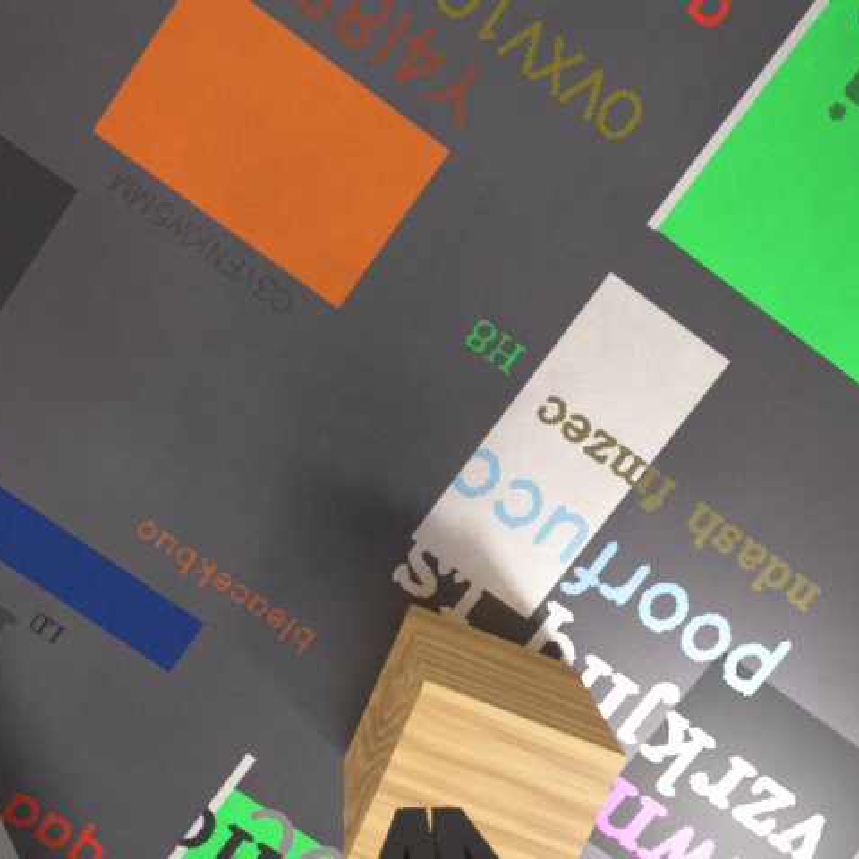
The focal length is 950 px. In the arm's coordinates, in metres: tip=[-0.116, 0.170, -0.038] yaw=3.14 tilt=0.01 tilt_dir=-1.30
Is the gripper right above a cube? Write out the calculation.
Cube: pixel (478, 743)
Spot straight below the gripper: (415, 760)
Gap right in the image ≈ 0.011 m
Gap up in the image ≈ 0.003 m
Image right, in the arm's axes = (cos(yaw), sin(yaw)) = (cos(3.14), sin(3.14)) = (-1.000, 0.002)
Image up, in the arm's axes = (-sin(yaw), cos(yaw)) = (-0.002, -1.000)
Move = gap right × image right + gap up × image up = 0.011 × (-1.000, 0.002) + 0.003 × (-0.002, -1.000) = (-0.011, -0.003) m
Goal = tip + move = (-0.116, 0.170) + (-0.011, -0.003) = (-0.127, 0.167) m
Length of the move = √((-0.011)² + (-0.003)²) = 0.011 m
Lined up (within 0.02 m)? 0.011 < 0.02, so yes
